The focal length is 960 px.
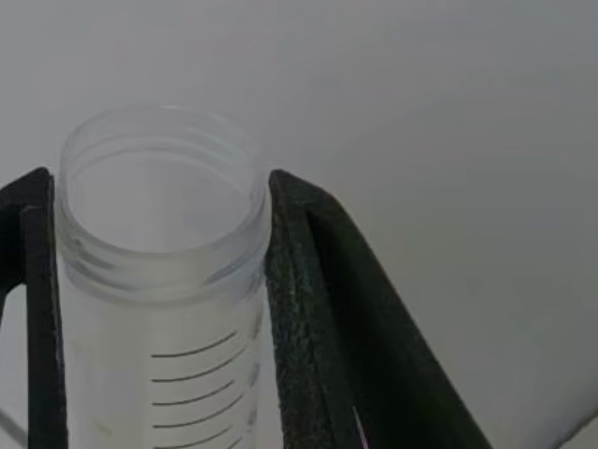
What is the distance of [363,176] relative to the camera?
377mm

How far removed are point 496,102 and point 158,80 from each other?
0.140 meters

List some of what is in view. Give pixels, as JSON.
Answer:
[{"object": "empty graduated test tube", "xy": [163, 359]}]

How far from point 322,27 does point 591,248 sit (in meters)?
0.170

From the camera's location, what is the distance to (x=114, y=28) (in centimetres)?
31.2

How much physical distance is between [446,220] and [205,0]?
13.9cm

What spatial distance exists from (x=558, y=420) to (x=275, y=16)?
0.249 m

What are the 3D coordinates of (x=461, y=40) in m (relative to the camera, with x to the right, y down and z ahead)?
(0.057, -0.068, 0.377)

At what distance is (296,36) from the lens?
345mm

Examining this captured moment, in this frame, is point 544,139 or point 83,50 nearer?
point 83,50

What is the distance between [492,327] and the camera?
1.430 feet

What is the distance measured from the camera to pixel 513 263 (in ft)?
1.402

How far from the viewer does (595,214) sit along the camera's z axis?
44.0 centimetres

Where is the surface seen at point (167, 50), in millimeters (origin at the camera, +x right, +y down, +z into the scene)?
(-45, -59, 324)

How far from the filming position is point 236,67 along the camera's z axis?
33.8 cm

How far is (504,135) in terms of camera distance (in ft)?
1.319
